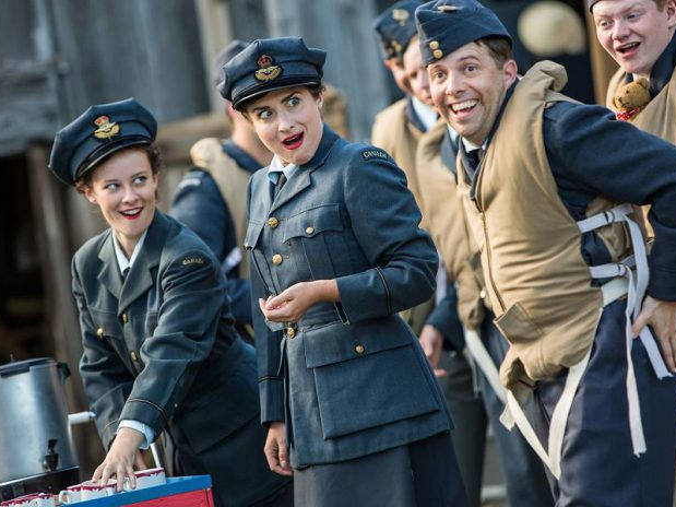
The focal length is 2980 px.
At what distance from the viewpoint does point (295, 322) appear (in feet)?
29.0

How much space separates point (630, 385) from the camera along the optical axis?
8136mm

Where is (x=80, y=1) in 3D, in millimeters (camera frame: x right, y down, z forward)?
(-1787, -1745, 20698)

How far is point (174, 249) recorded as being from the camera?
9.71m

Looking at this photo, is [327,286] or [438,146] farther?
[438,146]

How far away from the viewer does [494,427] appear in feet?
38.9

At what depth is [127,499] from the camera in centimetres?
820

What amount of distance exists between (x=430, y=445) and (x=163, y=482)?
2.56 feet

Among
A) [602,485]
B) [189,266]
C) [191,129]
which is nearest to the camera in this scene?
[602,485]

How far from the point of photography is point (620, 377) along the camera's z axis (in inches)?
322

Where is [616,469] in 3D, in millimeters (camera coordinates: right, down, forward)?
(752, 582, 8051)

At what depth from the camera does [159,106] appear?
20.7 metres

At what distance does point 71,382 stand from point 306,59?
11754 millimetres

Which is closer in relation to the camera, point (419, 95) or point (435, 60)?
point (435, 60)

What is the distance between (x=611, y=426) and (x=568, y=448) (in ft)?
0.52

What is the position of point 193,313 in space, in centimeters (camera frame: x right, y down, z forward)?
(-46, 19, 948)

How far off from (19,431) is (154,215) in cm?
98

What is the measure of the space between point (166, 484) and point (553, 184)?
1.36 metres

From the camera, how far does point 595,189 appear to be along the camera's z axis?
8.25 meters

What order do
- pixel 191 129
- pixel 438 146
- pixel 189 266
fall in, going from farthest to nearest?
1. pixel 191 129
2. pixel 438 146
3. pixel 189 266

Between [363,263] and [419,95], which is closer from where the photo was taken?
[363,263]

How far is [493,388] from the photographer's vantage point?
11.9 m

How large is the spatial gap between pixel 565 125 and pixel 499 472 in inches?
367
